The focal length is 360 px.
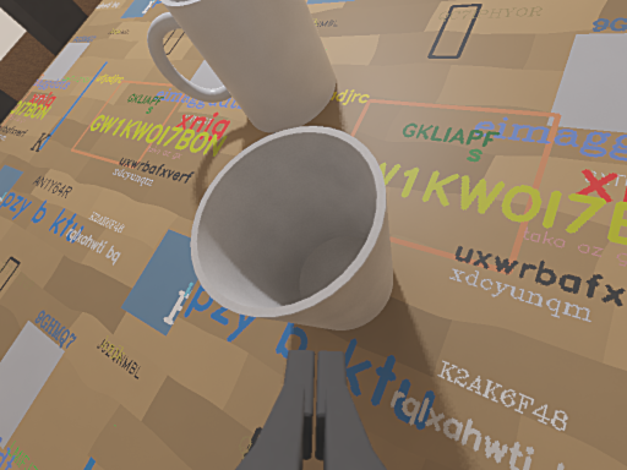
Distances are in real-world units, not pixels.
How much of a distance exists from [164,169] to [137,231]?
0.06m

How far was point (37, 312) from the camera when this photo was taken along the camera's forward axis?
0.940 ft

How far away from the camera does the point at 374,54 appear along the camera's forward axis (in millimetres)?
271

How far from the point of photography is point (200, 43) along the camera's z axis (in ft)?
0.70

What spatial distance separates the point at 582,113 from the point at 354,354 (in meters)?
0.17

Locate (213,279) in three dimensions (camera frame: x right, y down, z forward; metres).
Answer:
(-0.038, 0.017, 0.137)

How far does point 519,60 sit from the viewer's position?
0.22m

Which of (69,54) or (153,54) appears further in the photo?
(69,54)

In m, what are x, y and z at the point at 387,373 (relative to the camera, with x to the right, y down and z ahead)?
(0.035, 0.066, 0.172)

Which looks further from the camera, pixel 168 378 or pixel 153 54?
pixel 153 54

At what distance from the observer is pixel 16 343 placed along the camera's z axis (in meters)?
0.28

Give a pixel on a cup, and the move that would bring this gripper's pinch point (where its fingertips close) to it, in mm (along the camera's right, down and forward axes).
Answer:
(298, 231), offset (-9, -40, 94)

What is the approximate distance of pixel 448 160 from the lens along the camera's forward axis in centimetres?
20.9

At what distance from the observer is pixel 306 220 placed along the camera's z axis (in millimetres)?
195

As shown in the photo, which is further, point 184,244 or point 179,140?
point 179,140

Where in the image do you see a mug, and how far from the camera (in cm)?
[251,56], 21.5 cm

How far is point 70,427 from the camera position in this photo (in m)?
0.23

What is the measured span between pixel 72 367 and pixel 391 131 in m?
0.27

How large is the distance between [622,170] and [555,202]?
0.03m
